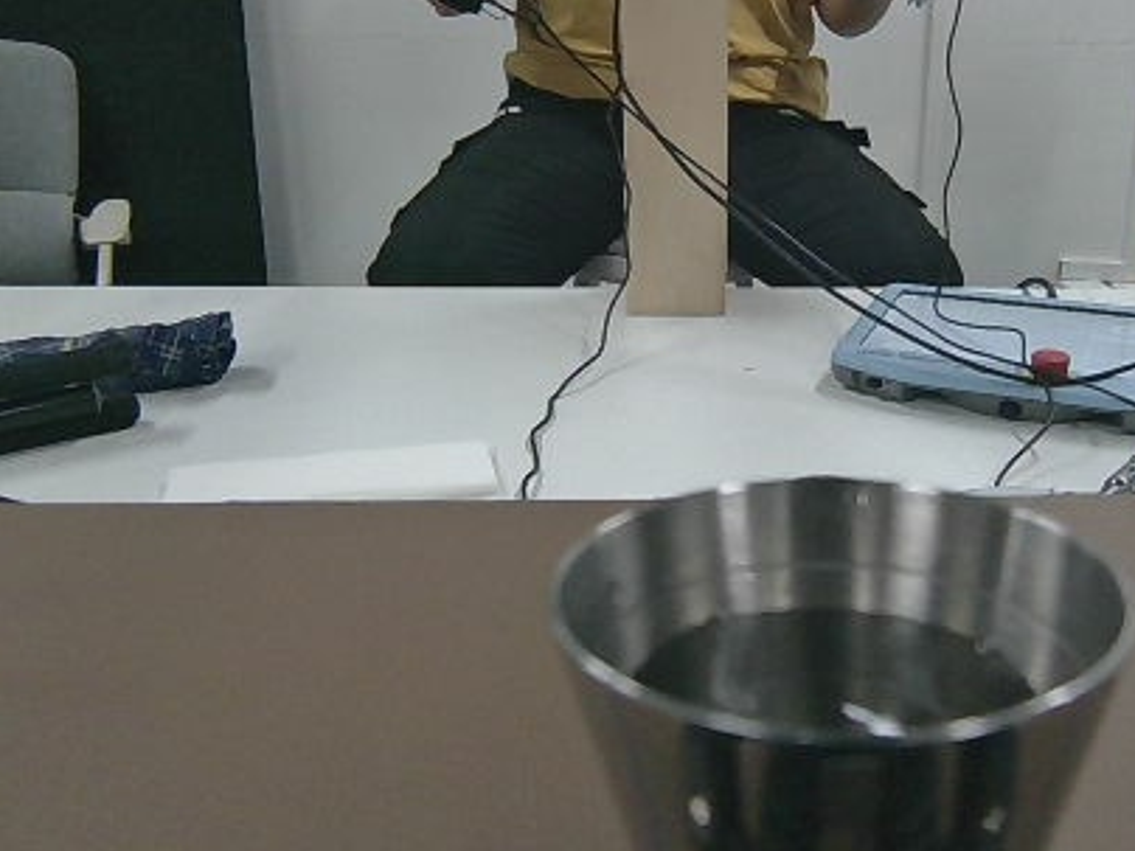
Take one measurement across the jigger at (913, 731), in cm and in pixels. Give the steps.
Physical size ≈ 3.8 cm
Edge pixels: (594, 731), (1094, 731)
Size in pixels = 1094 - 594 = 500 px
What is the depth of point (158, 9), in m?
2.197
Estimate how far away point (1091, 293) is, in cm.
126.5
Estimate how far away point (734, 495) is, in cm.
13.2
